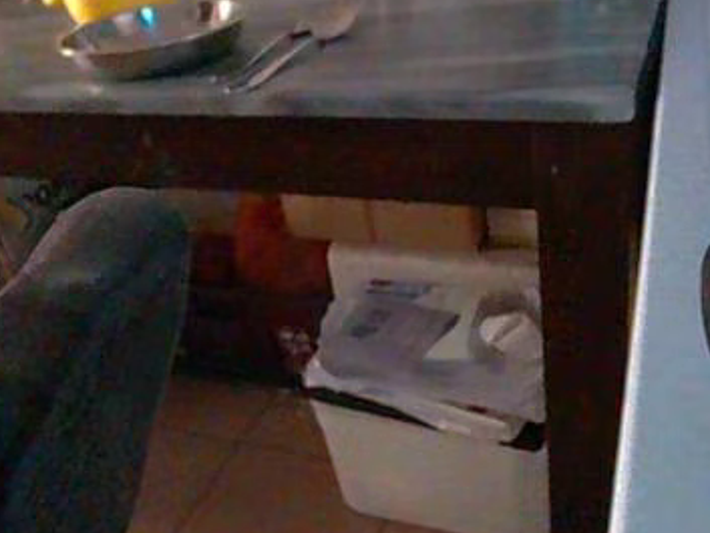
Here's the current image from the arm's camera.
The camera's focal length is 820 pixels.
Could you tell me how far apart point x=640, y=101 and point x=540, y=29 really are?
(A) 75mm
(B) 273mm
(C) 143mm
(C)
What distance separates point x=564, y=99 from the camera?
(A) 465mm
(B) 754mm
(A)
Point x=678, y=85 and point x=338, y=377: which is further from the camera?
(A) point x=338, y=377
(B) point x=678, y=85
(A)
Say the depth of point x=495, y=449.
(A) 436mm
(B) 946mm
(B)
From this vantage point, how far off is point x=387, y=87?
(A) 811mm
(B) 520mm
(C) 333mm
(B)
